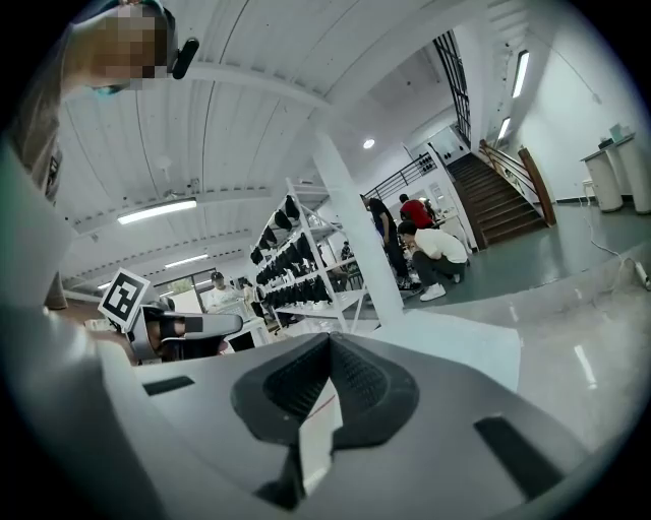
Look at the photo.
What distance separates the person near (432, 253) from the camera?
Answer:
4 ft.
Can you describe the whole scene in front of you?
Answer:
I'm in a large, bright indoor space with a white ceiling, strip lights and a dark staircase going up at the back. White shelves holding rows of dark items stand near the middle, and several people are around the room, including one crouching in a white top. Close to me are the dark jaws of a gripper, and another device with a black-and-white square marker is on the left.
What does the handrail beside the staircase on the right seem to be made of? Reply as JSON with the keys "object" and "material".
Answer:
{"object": "staircase handrail", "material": "wood"}
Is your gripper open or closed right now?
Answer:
The two dark jaws look closed or nearly closed, with their tips together.
